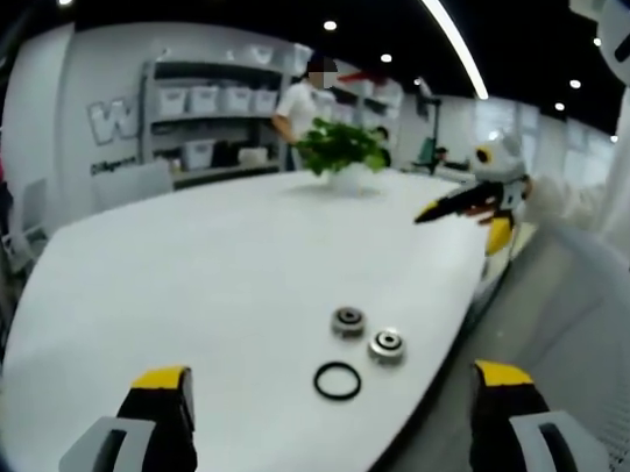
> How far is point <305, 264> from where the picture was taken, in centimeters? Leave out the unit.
42.9
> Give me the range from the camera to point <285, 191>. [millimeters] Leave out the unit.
987
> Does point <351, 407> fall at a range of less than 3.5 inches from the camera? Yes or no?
No.
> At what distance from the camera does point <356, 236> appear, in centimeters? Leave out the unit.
55.9
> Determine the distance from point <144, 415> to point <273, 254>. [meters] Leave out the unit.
0.409
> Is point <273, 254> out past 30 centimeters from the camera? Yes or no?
Yes.
